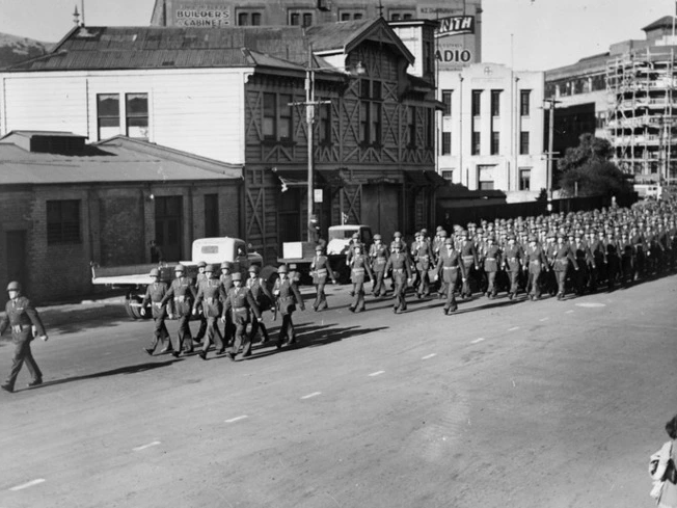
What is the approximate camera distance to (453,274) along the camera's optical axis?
22669 millimetres

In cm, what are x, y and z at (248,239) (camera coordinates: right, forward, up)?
(-355, 3607, 57)

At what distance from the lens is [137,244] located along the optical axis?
3020cm

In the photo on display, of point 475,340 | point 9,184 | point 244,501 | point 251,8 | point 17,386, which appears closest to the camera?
point 244,501

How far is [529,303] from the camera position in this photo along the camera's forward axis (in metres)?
24.9

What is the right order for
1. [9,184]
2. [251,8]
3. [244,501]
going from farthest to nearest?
1. [251,8]
2. [9,184]
3. [244,501]

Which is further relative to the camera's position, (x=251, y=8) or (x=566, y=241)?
(x=251, y=8)

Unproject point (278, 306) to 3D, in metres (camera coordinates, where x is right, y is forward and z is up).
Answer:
(-1.22, 18.64, -1.08)

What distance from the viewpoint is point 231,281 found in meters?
18.3

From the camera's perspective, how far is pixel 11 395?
14459 mm

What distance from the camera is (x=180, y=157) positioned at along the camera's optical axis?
36101mm

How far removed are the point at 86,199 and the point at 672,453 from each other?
23346 millimetres

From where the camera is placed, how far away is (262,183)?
36941mm

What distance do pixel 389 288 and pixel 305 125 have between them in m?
12.7

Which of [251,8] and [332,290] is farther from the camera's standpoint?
[251,8]

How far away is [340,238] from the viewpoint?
32687 mm

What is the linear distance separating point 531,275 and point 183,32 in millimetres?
25464

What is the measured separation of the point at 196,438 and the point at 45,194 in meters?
17.1

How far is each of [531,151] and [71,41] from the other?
44.3 m

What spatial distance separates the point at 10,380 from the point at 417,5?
66849 millimetres

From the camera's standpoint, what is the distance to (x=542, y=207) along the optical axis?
5998 centimetres

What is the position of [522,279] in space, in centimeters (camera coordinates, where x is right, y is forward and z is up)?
(547, 2709, -77)

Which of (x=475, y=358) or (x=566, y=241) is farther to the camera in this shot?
(x=566, y=241)
